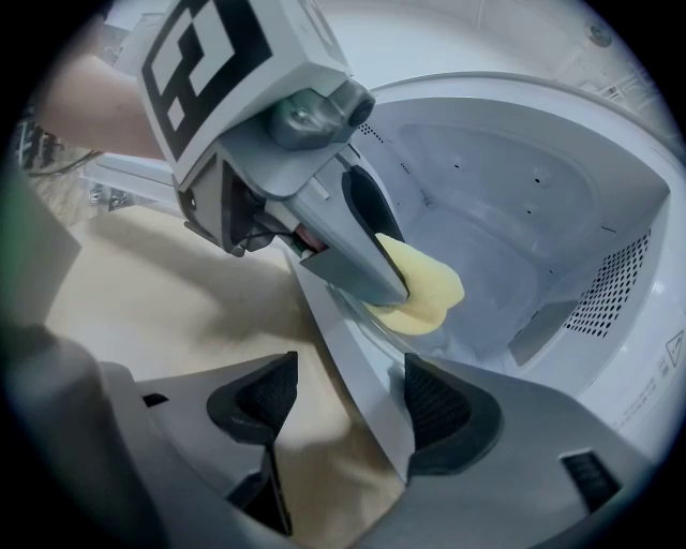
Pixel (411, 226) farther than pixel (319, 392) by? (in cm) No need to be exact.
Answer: 25 cm.
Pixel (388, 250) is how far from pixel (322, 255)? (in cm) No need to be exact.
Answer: 6 cm.
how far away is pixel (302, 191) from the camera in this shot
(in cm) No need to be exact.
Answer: 7 cm.
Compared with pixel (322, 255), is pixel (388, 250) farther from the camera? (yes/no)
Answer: Yes.
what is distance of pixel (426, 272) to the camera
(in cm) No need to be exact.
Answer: 12 cm.
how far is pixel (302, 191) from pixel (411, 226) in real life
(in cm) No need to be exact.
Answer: 34 cm.
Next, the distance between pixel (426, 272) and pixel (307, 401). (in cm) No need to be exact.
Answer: 13 cm.
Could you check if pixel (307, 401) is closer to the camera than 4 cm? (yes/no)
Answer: No.
